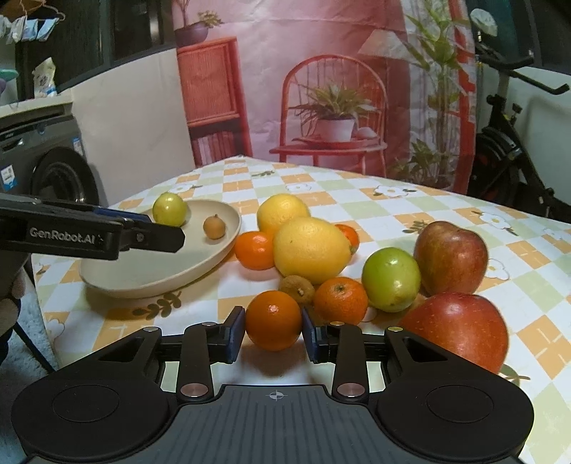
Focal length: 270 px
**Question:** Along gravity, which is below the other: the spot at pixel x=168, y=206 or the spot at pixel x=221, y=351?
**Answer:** spot at pixel x=168, y=206

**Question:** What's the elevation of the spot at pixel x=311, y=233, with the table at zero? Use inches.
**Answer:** 1.9

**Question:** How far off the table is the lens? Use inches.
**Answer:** 5.8

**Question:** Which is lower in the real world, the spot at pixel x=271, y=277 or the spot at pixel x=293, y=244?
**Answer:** spot at pixel x=271, y=277

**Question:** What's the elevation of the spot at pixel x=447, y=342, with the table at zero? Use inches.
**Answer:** 2.1

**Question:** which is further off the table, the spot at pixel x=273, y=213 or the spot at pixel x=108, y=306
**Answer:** spot at pixel x=273, y=213

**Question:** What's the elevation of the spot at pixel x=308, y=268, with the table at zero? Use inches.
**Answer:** 1.1

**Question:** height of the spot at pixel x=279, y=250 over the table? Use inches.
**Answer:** 1.5

